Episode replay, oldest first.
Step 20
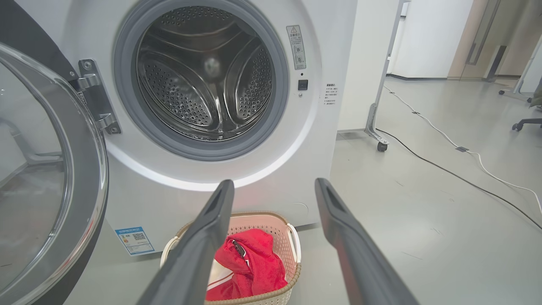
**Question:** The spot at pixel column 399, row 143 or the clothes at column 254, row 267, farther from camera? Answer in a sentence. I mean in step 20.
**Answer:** The spot at pixel column 399, row 143 is the more distant one.

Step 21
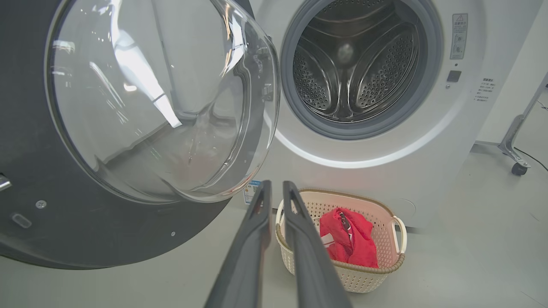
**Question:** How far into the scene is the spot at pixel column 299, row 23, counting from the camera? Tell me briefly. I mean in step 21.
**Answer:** Somewhere near 0.416 m.

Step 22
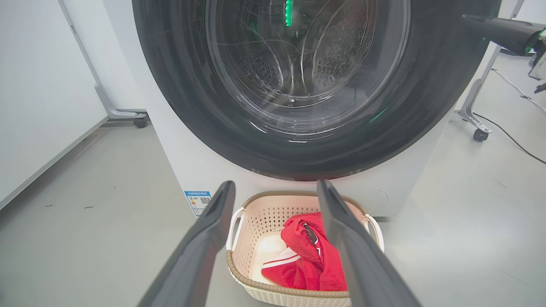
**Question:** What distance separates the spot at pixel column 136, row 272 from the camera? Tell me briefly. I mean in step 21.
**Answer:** Approximately 0.519 m.

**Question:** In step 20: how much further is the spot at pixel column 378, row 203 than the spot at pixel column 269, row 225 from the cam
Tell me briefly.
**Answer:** By about 0.236 m.

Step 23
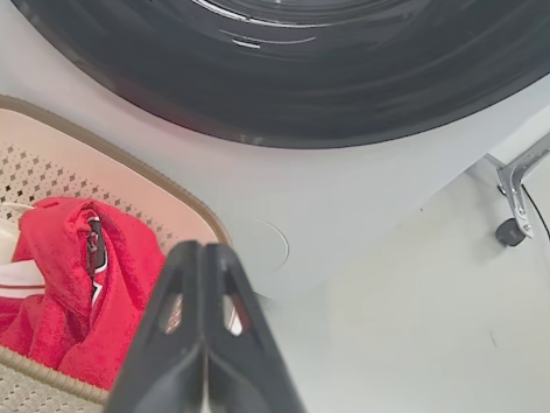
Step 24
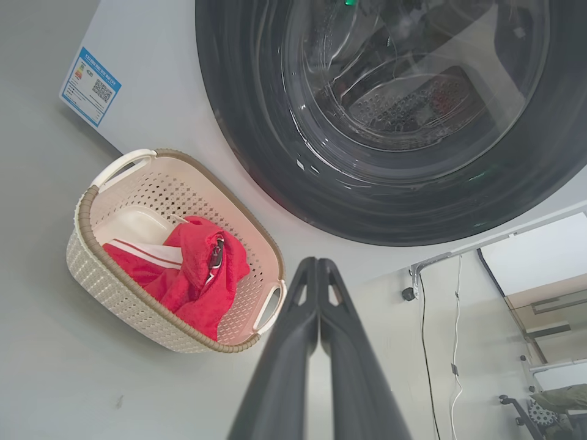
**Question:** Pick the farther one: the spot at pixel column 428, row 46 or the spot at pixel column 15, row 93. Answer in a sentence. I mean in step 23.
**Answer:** The spot at pixel column 15, row 93 is further.

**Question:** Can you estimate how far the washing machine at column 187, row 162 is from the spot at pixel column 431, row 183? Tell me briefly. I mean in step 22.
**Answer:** Just about 0.761 m.

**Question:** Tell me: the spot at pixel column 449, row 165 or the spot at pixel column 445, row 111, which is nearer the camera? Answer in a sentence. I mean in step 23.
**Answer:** The spot at pixel column 445, row 111 is closer to the camera.

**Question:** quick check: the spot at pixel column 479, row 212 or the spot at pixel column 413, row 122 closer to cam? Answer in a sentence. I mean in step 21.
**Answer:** Pretty sure it's the spot at pixel column 413, row 122.

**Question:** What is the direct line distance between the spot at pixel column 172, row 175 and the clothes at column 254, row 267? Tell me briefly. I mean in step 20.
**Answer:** ~0.269 m

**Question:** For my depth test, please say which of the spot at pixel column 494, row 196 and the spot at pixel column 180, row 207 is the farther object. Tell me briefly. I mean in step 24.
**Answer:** The spot at pixel column 180, row 207, by depth.

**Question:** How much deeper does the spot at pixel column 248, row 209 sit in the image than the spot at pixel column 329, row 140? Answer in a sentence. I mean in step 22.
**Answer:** I'd say 0.099 m.

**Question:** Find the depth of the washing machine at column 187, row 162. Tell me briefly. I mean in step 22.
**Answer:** Depth: 0.468 m.

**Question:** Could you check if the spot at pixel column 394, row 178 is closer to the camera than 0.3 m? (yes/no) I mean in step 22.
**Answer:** no

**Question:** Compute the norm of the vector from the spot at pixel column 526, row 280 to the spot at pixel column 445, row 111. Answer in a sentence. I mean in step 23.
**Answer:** It's about 0.885 m.

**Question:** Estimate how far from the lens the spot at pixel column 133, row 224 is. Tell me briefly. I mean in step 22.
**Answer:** Roughly 0.598 m.

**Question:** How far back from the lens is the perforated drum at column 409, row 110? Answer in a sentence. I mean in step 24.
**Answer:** It's 0.393 m away.

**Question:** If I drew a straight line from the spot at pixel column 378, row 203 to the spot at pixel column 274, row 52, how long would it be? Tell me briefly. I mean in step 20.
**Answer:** roughly 0.674 m

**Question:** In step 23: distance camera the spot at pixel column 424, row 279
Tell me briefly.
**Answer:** Roughly 0.967 m.

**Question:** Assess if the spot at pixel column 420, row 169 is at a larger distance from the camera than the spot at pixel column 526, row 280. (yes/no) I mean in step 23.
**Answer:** no

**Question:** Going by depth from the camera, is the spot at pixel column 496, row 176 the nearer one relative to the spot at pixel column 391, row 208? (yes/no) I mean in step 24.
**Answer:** yes

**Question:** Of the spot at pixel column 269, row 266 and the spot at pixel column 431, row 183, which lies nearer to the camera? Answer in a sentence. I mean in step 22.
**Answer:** The nearer one is the spot at pixel column 269, row 266.

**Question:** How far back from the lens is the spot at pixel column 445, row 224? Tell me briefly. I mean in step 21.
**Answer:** Depth: 0.646 m.

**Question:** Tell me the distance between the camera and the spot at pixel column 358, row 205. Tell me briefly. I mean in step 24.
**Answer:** Roughly 0.411 m.

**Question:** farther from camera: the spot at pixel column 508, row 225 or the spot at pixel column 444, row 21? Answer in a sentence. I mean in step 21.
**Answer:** The spot at pixel column 508, row 225 is further.

